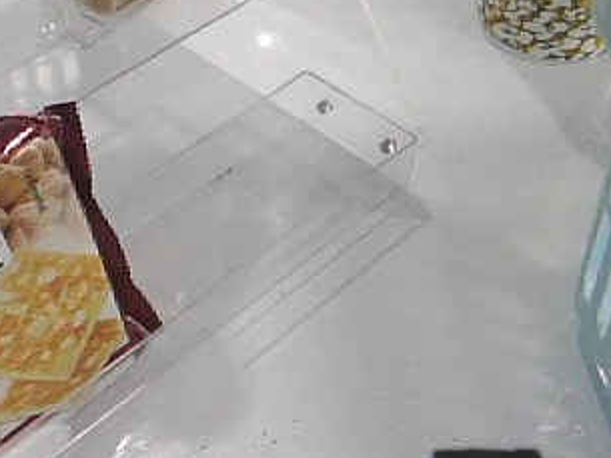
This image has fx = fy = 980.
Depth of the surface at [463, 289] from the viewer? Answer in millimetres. 484 mm.
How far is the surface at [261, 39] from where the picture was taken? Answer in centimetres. 61.5 cm.
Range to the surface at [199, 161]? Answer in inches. 21.2 in.
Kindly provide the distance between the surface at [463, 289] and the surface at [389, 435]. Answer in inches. 3.6 in.
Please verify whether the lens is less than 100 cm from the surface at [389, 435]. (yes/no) Yes.
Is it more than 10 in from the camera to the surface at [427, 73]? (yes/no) Yes.
